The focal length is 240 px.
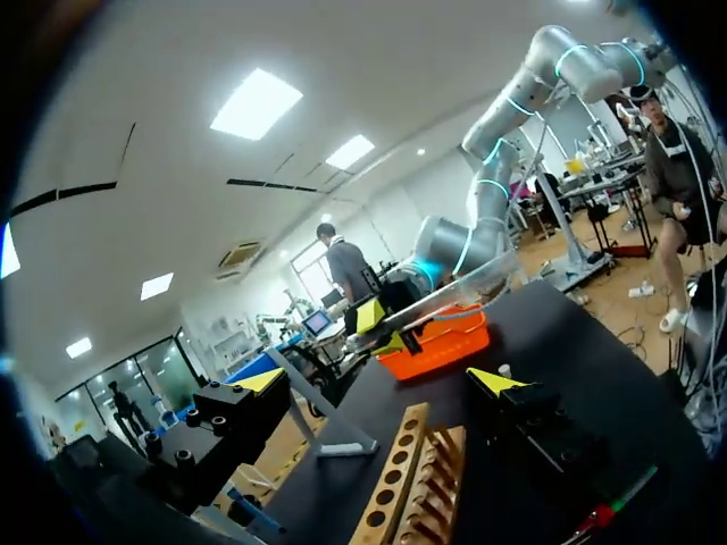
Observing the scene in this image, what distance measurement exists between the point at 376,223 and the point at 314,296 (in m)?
2.58

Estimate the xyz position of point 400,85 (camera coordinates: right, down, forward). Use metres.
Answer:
(0.274, -2.176, 1.965)

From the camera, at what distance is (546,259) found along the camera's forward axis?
266.4 cm

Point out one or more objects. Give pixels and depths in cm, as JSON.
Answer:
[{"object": "rack", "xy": [398, 483], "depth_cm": 19.6}]

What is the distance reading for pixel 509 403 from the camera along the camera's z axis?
0.206ft

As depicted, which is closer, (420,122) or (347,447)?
(347,447)

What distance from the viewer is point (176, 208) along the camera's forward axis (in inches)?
68.16

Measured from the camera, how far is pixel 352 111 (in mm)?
2117

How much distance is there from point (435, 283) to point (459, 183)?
5064mm

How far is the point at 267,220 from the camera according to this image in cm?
351.7

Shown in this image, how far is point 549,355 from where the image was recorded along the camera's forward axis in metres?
0.35

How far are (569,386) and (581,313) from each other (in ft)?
0.69

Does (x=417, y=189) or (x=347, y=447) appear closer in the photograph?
(x=347, y=447)

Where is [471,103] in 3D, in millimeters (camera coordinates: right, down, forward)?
(1579, -2954, 2888)

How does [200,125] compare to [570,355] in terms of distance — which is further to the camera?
[200,125]

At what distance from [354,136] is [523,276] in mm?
2526

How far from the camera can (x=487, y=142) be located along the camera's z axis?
0.52 meters

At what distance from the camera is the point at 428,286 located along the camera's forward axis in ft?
1.49
